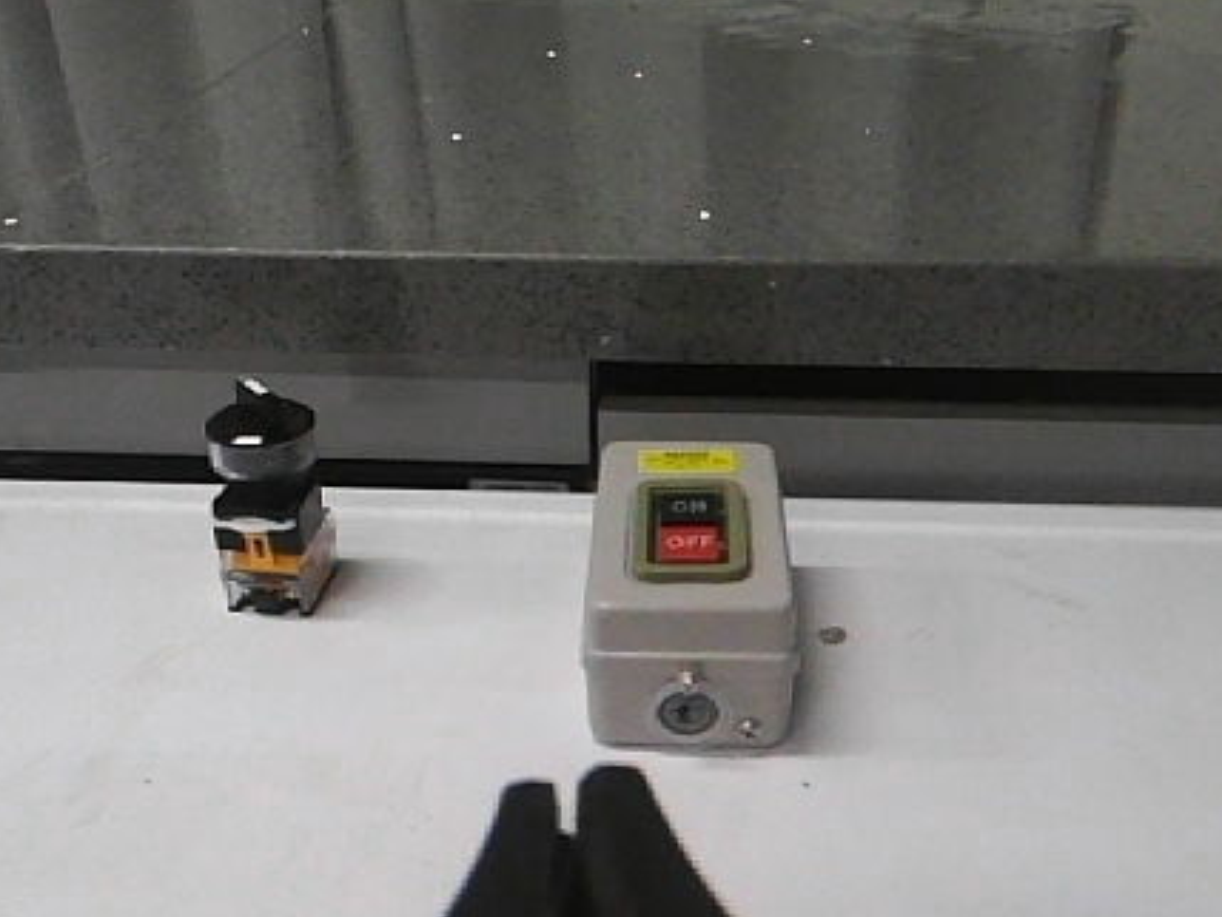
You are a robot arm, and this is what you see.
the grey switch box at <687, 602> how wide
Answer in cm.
5.6cm
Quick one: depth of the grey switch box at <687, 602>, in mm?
376mm
